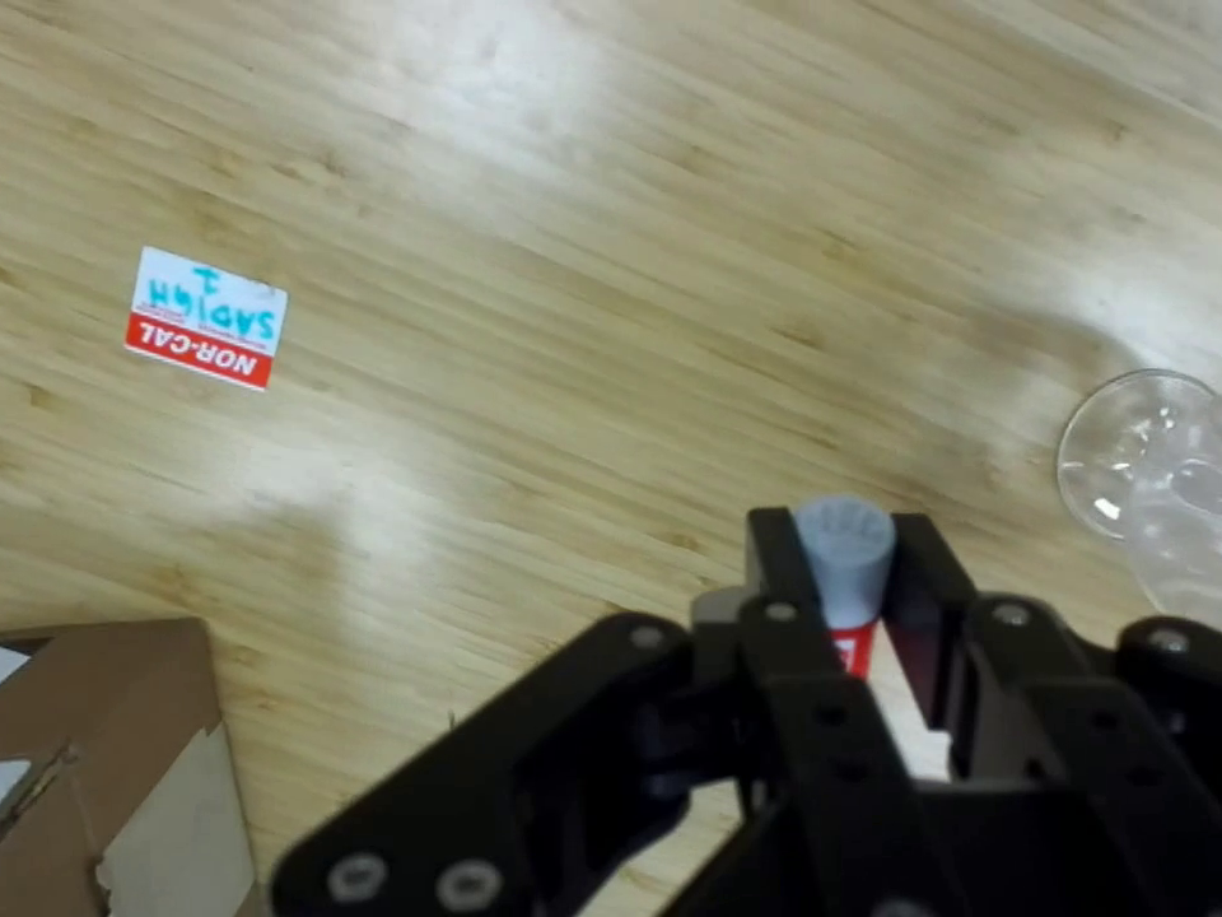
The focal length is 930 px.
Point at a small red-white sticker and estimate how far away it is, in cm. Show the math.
Position in the image: (204, 320)
Endpoints: (133, 296), (277, 342)
Size in the image = √((277 − 133)² + (342 − 296)²) = 151 px
Physical size ≈ 5.1 cm
Distance from the camera = focal length × physical size / size in the image = 930 × 5.1 / 151 = 31.4 cm
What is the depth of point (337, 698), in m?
0.37
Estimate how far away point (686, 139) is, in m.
0.32
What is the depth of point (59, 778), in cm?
26.8
